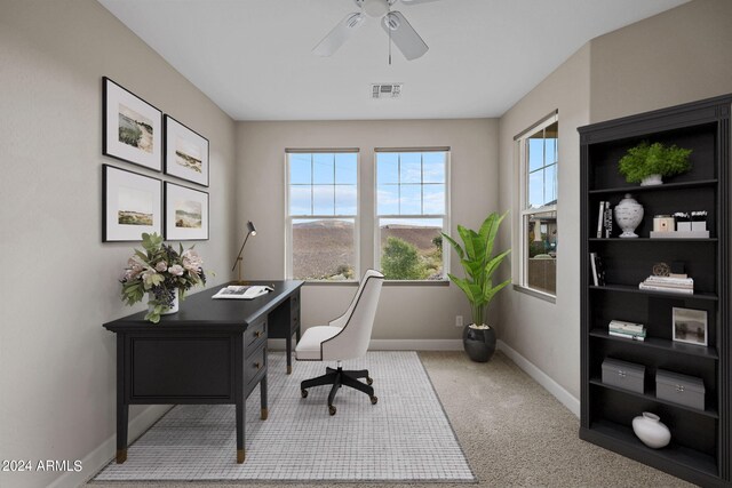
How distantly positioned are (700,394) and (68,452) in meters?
3.37

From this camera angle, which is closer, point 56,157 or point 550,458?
point 56,157

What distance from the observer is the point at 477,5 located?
201 centimetres

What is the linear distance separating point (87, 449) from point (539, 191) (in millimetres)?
3848

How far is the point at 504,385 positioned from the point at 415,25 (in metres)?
2.96

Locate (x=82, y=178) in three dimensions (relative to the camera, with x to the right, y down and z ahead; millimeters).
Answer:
(-1551, -357, 1857)

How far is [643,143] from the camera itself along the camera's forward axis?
204cm

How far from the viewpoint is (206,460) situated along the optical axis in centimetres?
202

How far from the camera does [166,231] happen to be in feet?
8.50

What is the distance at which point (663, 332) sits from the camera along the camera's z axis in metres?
2.08

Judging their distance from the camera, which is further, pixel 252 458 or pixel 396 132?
pixel 396 132

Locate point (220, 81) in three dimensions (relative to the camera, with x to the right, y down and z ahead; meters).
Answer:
(-1.28, -1.43, 2.98)

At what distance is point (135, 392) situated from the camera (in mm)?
1914

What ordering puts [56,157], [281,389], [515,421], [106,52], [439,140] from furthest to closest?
[439,140]
[281,389]
[515,421]
[106,52]
[56,157]

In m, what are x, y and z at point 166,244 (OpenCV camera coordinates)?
(-1.54, 0.00, 2.62)

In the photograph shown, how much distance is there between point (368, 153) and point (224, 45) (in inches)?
75.3

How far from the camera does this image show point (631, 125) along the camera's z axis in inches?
79.1

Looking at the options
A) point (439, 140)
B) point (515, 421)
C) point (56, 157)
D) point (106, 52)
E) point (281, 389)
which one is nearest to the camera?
point (56, 157)

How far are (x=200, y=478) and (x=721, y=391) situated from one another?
2.81m

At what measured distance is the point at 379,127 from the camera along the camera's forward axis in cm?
397

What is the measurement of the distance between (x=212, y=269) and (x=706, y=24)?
13.5ft

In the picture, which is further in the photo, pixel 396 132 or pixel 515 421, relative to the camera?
pixel 396 132

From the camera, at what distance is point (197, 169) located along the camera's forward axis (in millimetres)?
3043
